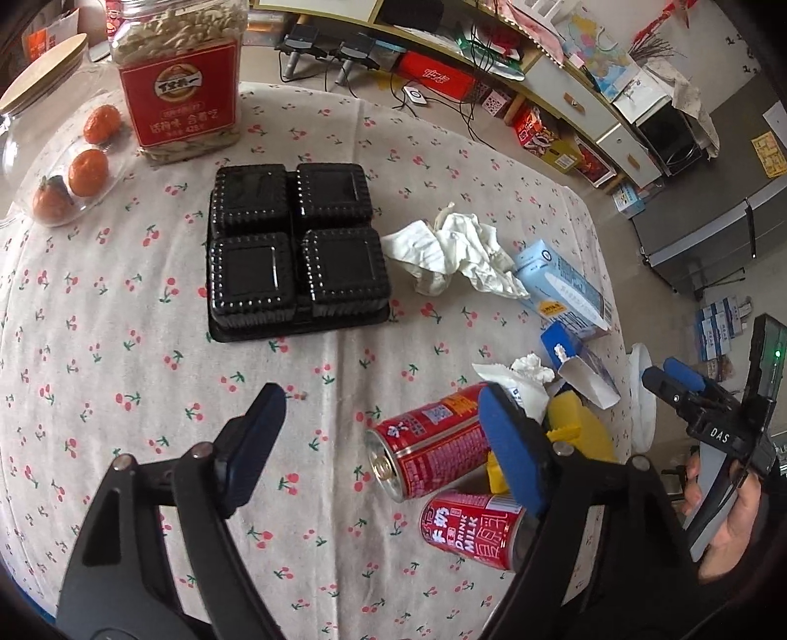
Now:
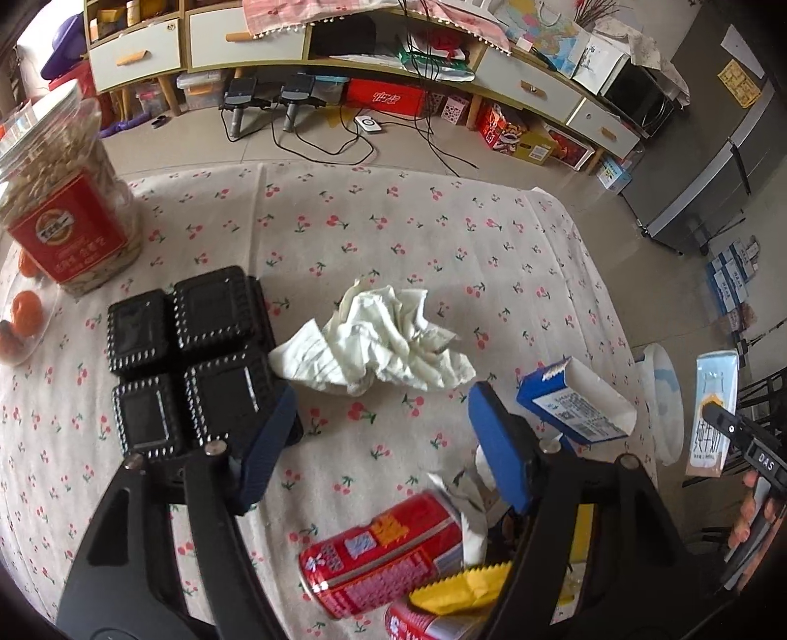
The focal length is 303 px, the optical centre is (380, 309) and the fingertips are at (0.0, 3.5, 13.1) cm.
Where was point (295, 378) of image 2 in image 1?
[403, 260]
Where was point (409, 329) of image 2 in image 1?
[487, 247]
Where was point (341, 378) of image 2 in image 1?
[441, 267]
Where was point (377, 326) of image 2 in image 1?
[467, 237]
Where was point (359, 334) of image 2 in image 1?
[455, 239]
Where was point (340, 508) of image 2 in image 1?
[403, 394]
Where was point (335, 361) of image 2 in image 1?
[441, 252]
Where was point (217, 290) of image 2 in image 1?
[338, 178]
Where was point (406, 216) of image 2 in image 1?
[473, 175]
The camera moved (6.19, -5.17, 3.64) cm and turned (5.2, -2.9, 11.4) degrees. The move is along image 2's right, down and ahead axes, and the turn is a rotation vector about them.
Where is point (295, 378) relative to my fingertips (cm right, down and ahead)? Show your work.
In image 1: (403, 260)
Lens distortion: small
With the camera's turn undone = (403, 260) rotated by (-5.2, 2.9, -11.4) degrees = (411, 283)
Parallax in x = 411 - 295 = 116 px
Pixels from centre = 411 - 380 = 31 px
Depth = (focal length × move right - pixels from centre × move ahead) / parallax = (303 × 6.19 - 31 × 3.64) / 116 = (1875.57 - 112.84) / 116 = 1762.73 / 116 = 15.2 cm
Right of the camera ≈ -4.5 cm
Down from the camera ≈ 3.6 cm
From the fingertips = (right, down, depth) - fingertips = (-4.5, 3.6, 15.2) - (0.0, 3.5, 13.1) = (-4.5, 0.1, 2.1) cm
Is that point where the fingertips would close? no
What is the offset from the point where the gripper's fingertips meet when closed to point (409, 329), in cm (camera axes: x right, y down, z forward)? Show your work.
In image 1: (487, 247)
Lens distortion: too large to triangulate
Estimated depth ≈ 16.6 cm
Right of the camera = (x - centre x) × depth / focal length = (409 - 380) × 16.6 / 303 = 1.6 cm
Down from the camera = (y - centre y) × depth / focal length = (329 - 309) × 16.6 / 303 = 1.1 cm
From the fingertips = (right, down, depth) - fingertips = (1.6, 1.1, 16.6) - (0.0, 3.5, 13.1) = (1.6, -2.4, 3.5) cm
Is that point where the fingertips would close? no
